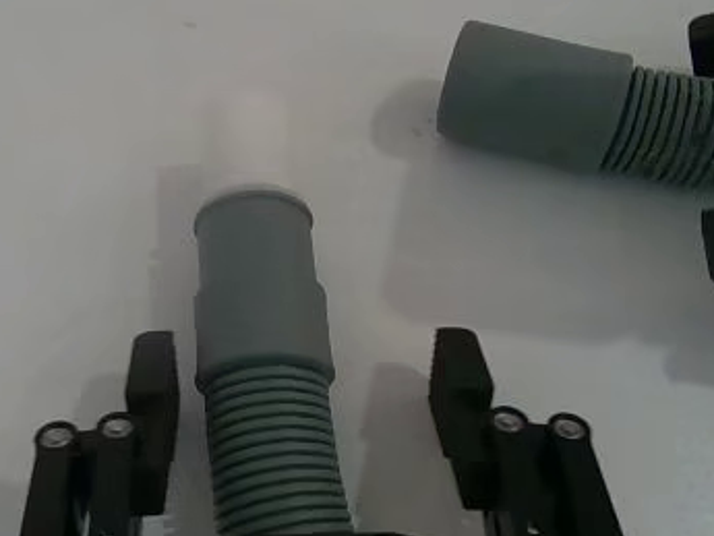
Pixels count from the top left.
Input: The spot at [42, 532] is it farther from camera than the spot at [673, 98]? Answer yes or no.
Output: no
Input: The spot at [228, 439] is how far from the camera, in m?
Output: 0.132 m
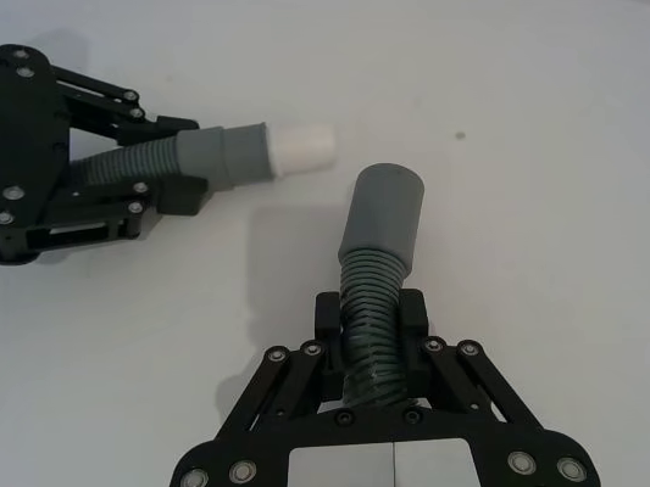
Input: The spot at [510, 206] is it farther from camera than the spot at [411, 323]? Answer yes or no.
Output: yes
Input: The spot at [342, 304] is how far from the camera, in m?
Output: 0.162 m
